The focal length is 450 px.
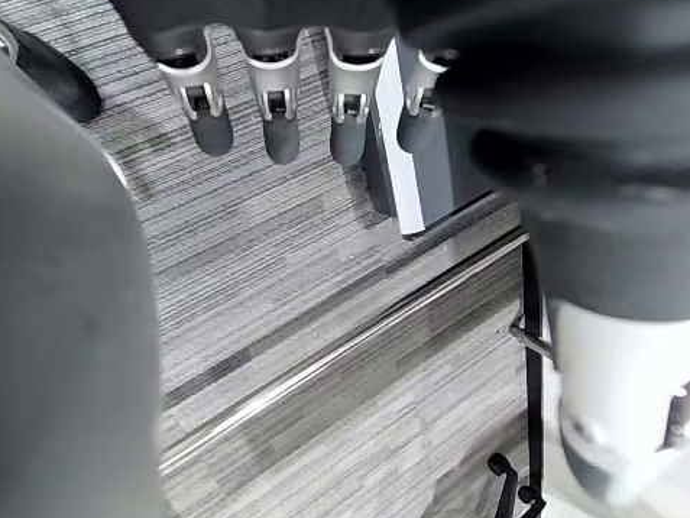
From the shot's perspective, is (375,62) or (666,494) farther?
(666,494)

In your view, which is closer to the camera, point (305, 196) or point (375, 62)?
point (375, 62)

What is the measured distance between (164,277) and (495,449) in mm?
1078

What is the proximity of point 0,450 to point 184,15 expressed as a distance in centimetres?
8.1

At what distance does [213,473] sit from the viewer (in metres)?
0.82

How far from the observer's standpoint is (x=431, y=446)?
1.14 m

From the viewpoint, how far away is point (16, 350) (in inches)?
3.21

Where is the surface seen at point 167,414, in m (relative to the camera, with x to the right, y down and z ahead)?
(-0.282, 0.247, 0.724)

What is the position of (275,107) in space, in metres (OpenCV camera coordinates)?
(-0.024, -0.052, 0.155)

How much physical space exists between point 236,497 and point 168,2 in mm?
951

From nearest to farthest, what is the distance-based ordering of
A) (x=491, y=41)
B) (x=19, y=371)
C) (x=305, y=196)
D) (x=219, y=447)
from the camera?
(x=491, y=41)
(x=19, y=371)
(x=305, y=196)
(x=219, y=447)

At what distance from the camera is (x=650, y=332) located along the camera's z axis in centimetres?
5.6

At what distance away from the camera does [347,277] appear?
801 mm

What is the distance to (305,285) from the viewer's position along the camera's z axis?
0.76m

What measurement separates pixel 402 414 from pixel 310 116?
70.0 cm

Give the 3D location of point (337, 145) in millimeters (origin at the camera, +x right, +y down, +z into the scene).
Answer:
(-3, -43, 171)

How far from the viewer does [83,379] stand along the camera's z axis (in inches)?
3.52

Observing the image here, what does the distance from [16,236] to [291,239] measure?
62.4 cm

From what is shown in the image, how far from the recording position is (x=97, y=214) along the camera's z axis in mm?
117

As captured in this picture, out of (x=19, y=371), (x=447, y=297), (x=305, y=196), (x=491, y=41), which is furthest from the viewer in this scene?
(x=447, y=297)

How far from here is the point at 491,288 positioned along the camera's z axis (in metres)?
1.02

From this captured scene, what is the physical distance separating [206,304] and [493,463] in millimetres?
1023
